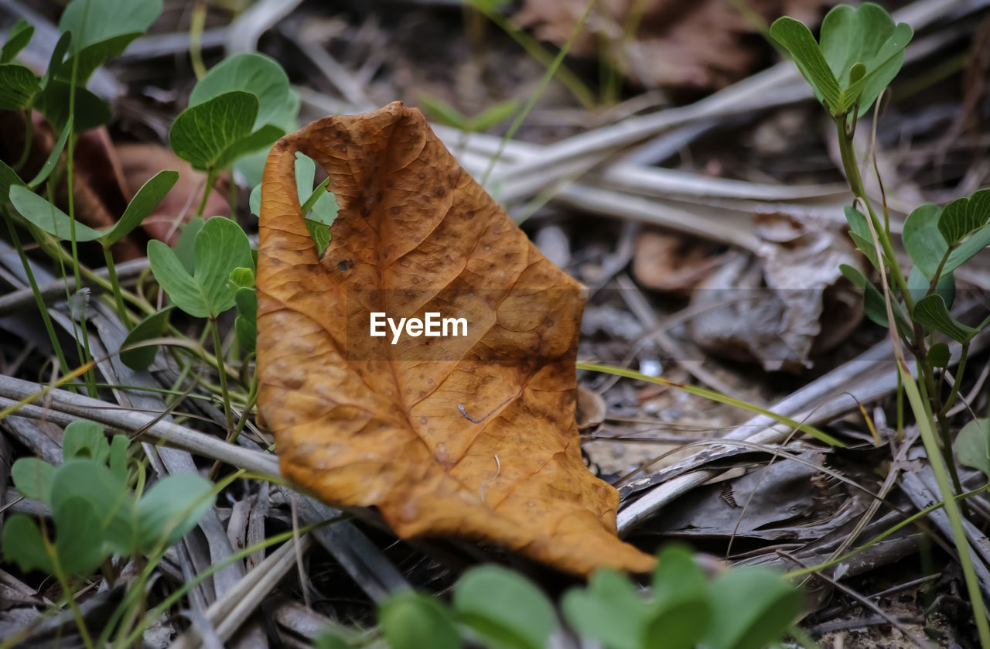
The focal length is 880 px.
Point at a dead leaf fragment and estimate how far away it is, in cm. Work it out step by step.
Pixel: (424, 388)
Opposite edges: (301, 131), (570, 571)
Size in pixels = sqrt((570 - 301)^2 + (571 - 131)^2) = 516 px
True size: about 14.6 cm
Distance = focal length * true size / size in pixels = 880 * 14.6 / 516 = 24.9 cm
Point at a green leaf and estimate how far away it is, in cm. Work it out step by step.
Pixel: (207, 268)
Opposite edges: (169, 297), (244, 233)
Size in pixels = sqrt((244 - 169)^2 + (297 - 233)^2) = 99 px
True size: about 2.9 cm
Distance = focal length * true size / size in pixels = 880 * 2.9 / 99 = 25.8 cm
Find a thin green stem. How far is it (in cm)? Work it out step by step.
Pixel: (865, 201)
Opposite edges: (835, 120), (911, 312)
Size in pixels = sqrt((911 - 835)^2 + (312 - 120)^2) = 206 px
True size: about 6.2 cm
Distance = focal length * true size / size in pixels = 880 * 6.2 / 206 = 26.5 cm
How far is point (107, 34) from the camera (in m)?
0.293
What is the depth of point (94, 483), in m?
0.208
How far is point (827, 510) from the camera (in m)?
0.277
